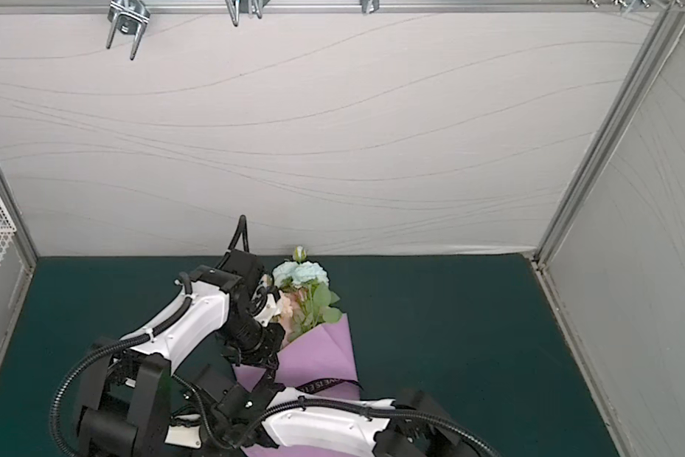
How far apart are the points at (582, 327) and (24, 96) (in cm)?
120.5
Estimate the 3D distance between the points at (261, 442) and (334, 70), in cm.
64.1
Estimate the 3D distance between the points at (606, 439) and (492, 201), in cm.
52.3
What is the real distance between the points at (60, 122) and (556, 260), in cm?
111.4
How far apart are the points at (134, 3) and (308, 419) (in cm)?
65.0
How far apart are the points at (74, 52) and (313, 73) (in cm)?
40.8
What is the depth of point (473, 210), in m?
1.194
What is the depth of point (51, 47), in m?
0.901
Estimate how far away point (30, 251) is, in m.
1.230
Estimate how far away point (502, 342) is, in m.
1.116
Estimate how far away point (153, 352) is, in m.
0.594
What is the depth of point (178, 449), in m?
0.835
